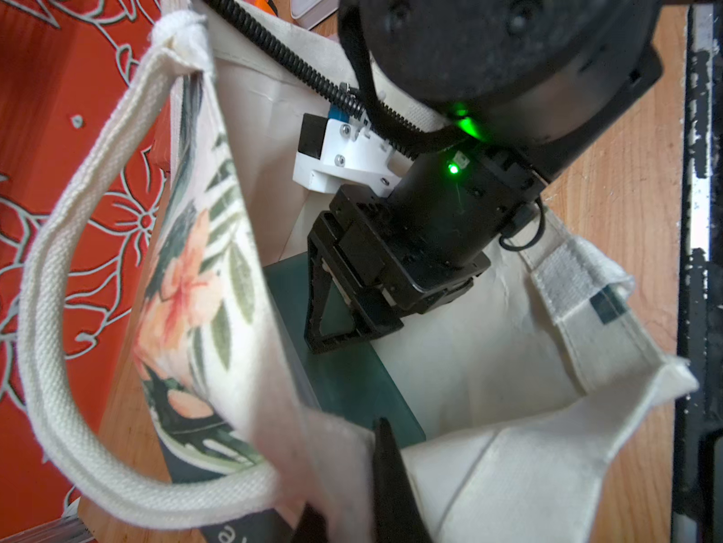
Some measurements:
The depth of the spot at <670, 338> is 8.1 inches.
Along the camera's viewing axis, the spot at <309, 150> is 6.9 inches out.
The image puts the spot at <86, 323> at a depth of 20.2 inches.
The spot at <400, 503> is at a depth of 2.5 inches.
